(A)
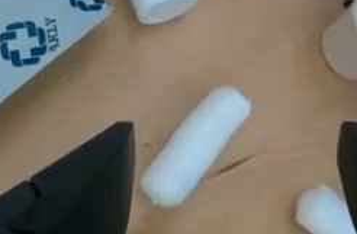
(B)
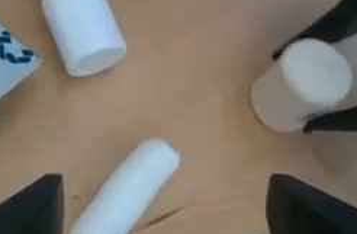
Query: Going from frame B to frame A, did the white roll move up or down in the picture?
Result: up
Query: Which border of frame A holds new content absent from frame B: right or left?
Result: left
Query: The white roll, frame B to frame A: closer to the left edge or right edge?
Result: right edge
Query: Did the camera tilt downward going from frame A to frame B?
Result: no
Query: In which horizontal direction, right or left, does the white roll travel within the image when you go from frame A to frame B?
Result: left
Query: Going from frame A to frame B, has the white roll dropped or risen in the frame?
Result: dropped
